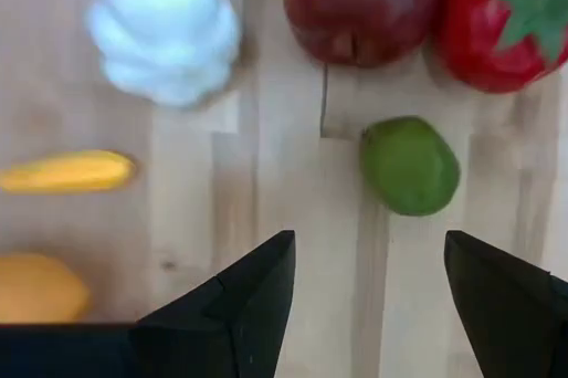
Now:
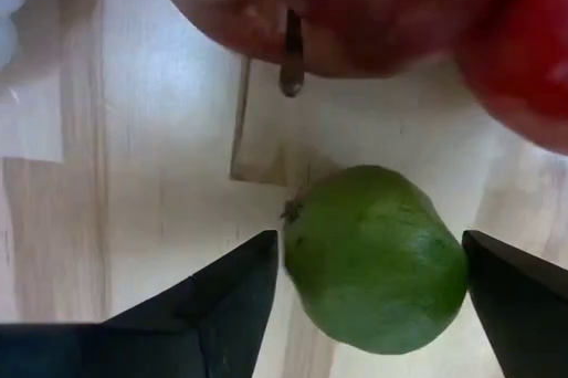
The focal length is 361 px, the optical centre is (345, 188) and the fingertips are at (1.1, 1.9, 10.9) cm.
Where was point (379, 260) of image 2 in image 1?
[406, 151]
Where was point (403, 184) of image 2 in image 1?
[416, 122]
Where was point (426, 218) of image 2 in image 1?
[428, 133]
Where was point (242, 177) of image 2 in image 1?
[327, 136]
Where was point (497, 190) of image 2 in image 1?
[478, 137]
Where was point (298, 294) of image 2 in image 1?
[366, 182]
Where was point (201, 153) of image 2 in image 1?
[304, 125]
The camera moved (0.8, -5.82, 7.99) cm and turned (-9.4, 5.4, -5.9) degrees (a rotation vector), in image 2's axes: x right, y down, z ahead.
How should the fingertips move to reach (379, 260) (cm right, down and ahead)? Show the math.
Match in image 1: (406, 151)
Lens distortion: small
With the camera's turn undone = (406, 151) rotated by (9.4, -5.4, 5.9) degrees = (379, 95)
Shift in y = 95 − 260 = -165 px
Pixels from centre = 95 − 188 = -93 px
Depth = (focal length × move down − pixels from centre × move ahead) ÷ shift = (361 × (-5.82) − (-93) × 7.99) ÷ (-165) = (-2101.02 − (-743.07)) ÷ (-165) = -1357.95 ÷ (-165) = 8.2 cm
Right of the camera = (x − centre x) × depth ÷ focal length = (379 − 345) × 8.2 ÷ 361 = 0.8 cm
Down from the camera = (y − centre y) × depth ÷ focal length = (260 − 188) × 8.2 ÷ 361 = 1.6 cm
Offset = (right, down, depth) − fingertips = (0.8, 1.6, 8.2) − (1.1, 1.9, 10.9) = (-0.3, -0.3, -2.7) cm
Between the fingers? maybe
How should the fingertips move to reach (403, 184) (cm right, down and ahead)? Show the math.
Match in image 1: (416, 122)
Lens distortion: small
With the camera's turn undone = (416, 122) rotated by (9.4, -5.4, 5.9) degrees = (393, 66)
Shift in y = 66 − 184 = -118 px
Pixels from centre = 66 − 188 = -122 px
Depth = (focal length × move down − pixels from centre × move ahead) ÷ shift = (361 × (-5.82) − (-122) × 7.99) ÷ (-118) = (-2101.02 − (-974.78)) ÷ (-118) = -1126.24 ÷ (-118) = 9.5 cm
Right of the camera = (x − centre x) × depth ÷ focal length = (403 − 345) × 9.5 ÷ 361 = 1.5 cm
Down from the camera = (y − centre y) × depth ÷ focal length = (184 − 188) × 9.5 ÷ 361 = -0.1 cm
Offset = (right, down, depth) − fingertips = (1.5, -0.1, 9.5) − (1.1, 1.9, 10.9) = (0.4, -2.0, -1.4) cm
Between the fingers? no
